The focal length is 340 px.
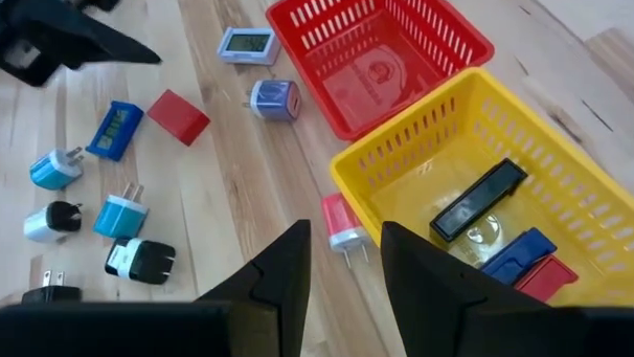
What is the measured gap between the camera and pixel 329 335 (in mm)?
233

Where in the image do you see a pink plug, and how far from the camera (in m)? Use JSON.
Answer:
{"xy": [341, 226], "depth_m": 0.227}

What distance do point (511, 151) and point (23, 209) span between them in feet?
1.570

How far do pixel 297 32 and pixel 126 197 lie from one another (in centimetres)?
22.4

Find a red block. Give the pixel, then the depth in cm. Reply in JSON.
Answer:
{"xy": [177, 116], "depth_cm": 33.1}

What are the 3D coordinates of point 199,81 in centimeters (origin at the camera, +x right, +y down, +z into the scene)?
(-12.8, -10.6, 36.5)

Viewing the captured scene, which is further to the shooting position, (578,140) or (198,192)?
(198,192)

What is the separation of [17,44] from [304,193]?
0.220 m

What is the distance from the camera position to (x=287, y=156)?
296mm

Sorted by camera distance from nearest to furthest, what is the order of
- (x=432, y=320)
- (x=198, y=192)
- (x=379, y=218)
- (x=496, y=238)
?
(x=432, y=320)
(x=496, y=238)
(x=379, y=218)
(x=198, y=192)

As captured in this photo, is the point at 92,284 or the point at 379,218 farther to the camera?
the point at 92,284

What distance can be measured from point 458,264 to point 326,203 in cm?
16.6

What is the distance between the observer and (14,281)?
336 mm

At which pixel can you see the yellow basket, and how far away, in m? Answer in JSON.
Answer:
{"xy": [414, 173], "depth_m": 0.254}

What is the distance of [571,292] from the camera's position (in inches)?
7.84

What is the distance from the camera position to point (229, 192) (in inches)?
11.83

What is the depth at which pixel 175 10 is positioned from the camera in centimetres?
42.7

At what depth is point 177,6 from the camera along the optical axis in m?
0.429

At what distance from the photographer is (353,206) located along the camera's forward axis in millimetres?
201

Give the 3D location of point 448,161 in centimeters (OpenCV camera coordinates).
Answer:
(9.7, -1.2, 25.1)
